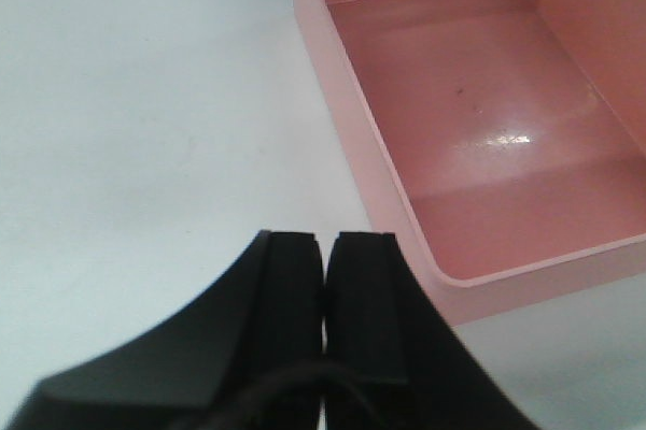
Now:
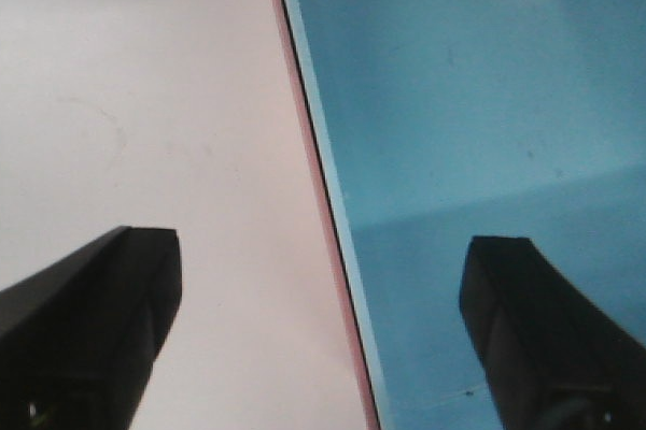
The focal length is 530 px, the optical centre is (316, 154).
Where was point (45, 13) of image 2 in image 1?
[136, 59]
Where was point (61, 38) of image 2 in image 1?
[147, 73]
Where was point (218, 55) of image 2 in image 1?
[261, 81]
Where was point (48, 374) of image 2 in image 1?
on the gripper
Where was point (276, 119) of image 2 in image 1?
[306, 118]
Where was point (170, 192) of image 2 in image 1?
[226, 168]
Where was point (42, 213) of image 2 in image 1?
[126, 183]
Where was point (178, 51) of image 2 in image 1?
[231, 79]
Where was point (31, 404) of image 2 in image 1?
on the gripper
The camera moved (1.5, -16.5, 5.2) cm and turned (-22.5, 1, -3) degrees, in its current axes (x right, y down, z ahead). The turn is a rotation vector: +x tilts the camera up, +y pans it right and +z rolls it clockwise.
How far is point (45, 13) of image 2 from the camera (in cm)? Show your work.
Match in image 1: (136, 59)
Lens distortion: small
Corrected for the turn = (136, 59) rotated by (22.5, -1, 3) degrees = (105, -200)
Shift in y = -200 − 13 = -213 px
Pixels from centre = -200 − 154 = -354 px
Depth = (focal length × move down − pixels from centre × move ahead) ÷ shift = (530 × (-16.5) − (-354) × 5.2) ÷ (-213) = (-8745 − (-1840.8)) ÷ (-213) = -6904.2 ÷ (-213) = 32.4 cm
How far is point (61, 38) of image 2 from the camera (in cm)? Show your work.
Match in image 1: (147, 73)
Lens distortion: small
Corrected for the turn = (147, 73) rotated by (22.5, -1, 3) degrees = (120, -180)
Shift in y = -180 − 38 = -218 px
Pixels from centre = -180 − 154 = -334 px
Depth = (focal length × move down − pixels from centre × move ahead) ÷ shift = (530 × (-16.5) − (-334) × 5.2) ÷ (-218) = (-8745 − (-1736.8)) ÷ (-218) = -7008.2 ÷ (-218) = 32.1 cm
